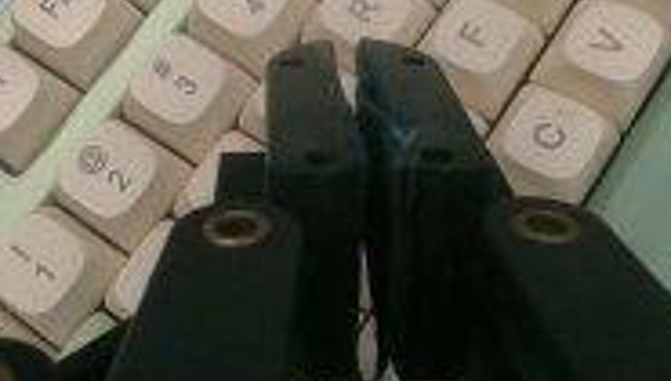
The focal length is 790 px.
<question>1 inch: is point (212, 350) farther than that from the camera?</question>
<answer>yes</answer>
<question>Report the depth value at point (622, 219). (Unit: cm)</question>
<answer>Roughly 11.9 centimeters.</answer>
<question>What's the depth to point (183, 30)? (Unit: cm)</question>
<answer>Looks like 14.2 centimeters.</answer>
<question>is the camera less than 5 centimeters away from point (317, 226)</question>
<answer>no</answer>
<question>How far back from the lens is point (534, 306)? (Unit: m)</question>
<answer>Close to 0.068 meters.</answer>
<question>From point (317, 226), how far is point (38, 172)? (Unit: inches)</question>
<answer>About 2.9 inches, straight-line.</answer>
